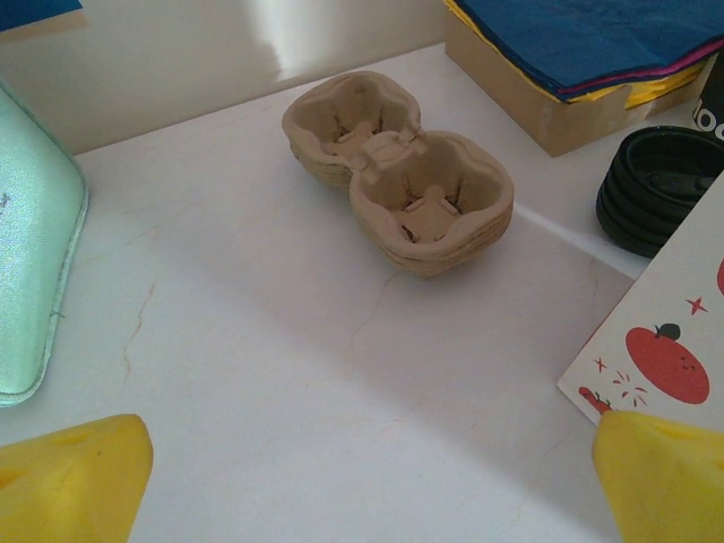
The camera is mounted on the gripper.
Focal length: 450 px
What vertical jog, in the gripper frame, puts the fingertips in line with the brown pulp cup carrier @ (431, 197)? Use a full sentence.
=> The gripper's vertical error to the brown pulp cup carrier @ (431, 197), expressed in its own frame, is 3.2 cm down.
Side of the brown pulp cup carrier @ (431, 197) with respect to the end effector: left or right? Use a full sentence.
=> In the photo, the brown pulp cup carrier is found to the right of the gripper.
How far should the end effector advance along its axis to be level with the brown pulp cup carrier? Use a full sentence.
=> Projected onto the approach axis, the distance from the fingertips to the brown pulp cup carrier comes to 28.6 cm.
